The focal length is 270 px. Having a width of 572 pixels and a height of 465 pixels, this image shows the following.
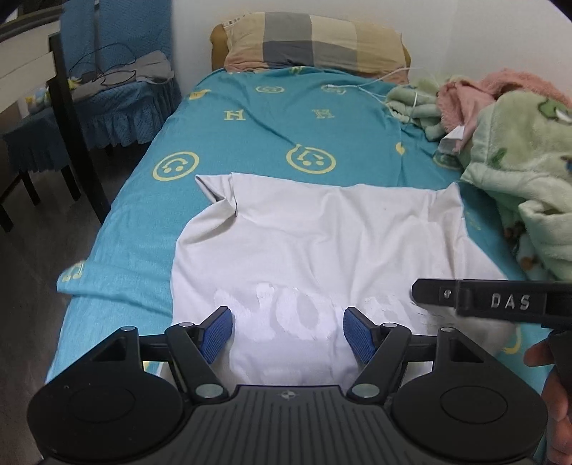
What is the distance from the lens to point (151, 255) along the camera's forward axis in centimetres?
24.7

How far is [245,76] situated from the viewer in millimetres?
661

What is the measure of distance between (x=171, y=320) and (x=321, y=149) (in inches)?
13.32

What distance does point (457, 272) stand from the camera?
0.725 ft

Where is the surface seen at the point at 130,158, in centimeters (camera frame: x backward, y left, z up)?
(-105.3, 75.4, 42.7)

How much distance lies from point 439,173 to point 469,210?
0.297ft

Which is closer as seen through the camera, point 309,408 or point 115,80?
point 309,408

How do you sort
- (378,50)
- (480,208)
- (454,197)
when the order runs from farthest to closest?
(378,50) > (480,208) > (454,197)

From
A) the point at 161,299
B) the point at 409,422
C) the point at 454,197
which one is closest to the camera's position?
the point at 409,422

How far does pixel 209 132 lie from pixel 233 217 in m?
0.273

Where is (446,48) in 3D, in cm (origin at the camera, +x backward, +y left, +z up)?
(-82.7, -74.6, 95.5)

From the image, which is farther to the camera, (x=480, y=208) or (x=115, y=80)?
(x=115, y=80)

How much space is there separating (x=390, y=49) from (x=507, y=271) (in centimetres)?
93.3

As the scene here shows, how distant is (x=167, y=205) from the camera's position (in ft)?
0.978

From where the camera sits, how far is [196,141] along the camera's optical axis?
0.410 m

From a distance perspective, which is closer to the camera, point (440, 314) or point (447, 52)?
point (440, 314)

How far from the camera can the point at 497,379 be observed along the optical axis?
0.052 meters

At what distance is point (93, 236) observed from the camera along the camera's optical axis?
2.471 feet

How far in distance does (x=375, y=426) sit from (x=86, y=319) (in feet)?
0.878

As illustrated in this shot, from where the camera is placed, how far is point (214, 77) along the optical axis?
696 mm

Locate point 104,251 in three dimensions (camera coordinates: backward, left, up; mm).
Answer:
(-255, 213, -3)

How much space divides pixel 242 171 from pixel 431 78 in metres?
0.663

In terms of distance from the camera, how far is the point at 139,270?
0.232 metres
